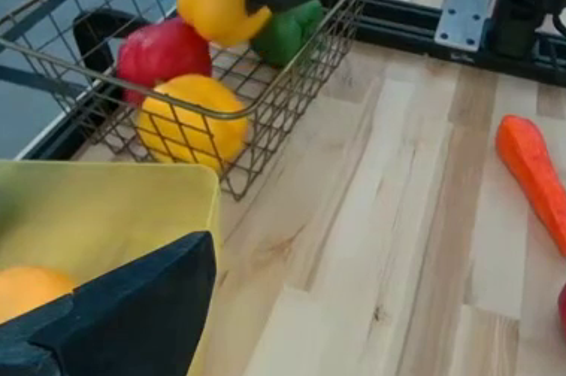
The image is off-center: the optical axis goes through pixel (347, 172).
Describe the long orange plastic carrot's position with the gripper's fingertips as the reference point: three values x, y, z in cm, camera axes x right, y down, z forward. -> (14.5, -4.5, 32.4)
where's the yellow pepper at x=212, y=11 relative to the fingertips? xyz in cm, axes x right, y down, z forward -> (-12.0, -15.0, 28.2)
